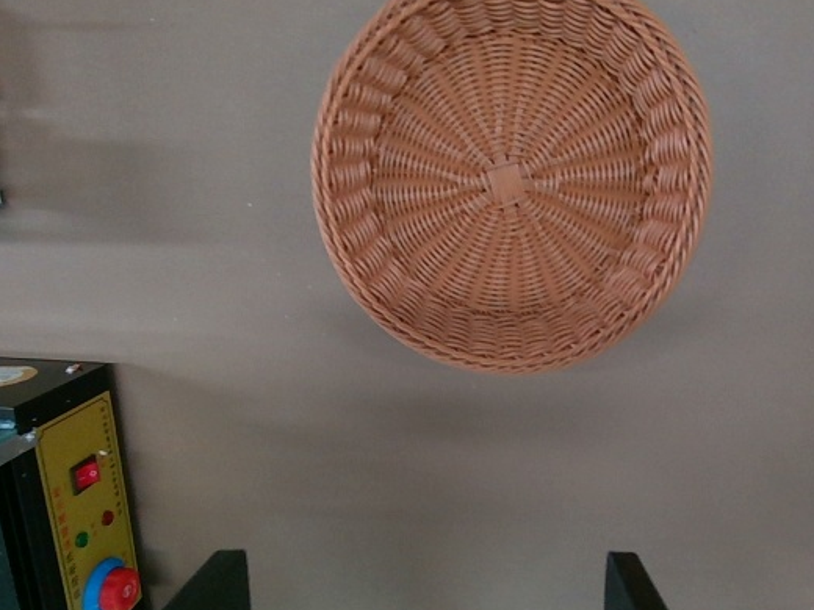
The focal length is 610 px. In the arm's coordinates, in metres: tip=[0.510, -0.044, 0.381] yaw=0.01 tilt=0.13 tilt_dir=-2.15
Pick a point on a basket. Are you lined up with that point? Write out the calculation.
Basket: at (512, 163)
Going straight down, the gripper lands at: (491, 310)
Gap right in the image ≈ 0.017 m
Gap up in the image ≈ 0.120 m
Image right, in the arm's axes = (cos(yaw), sin(yaw)) = (cos(0.01), sin(0.01)) = (1.000, 0.010)
Image up, in the arm's axes = (-sin(yaw), cos(yaw)) = (-0.010, 1.000)
Move = gap right × image right + gap up × image up = 0.017 × (1.000, 0.010) + 0.120 × (-0.010, 1.000) = (0.016, 0.120) m
New position = tip + move = (0.510, -0.044) + (0.016, 0.120) = (0.526, 0.076) m
Length of the move = √(0.016² + 0.120²) = 0.121 m
Lined up (within 0.02 m)? 0.121 ≥ 0.02, so no
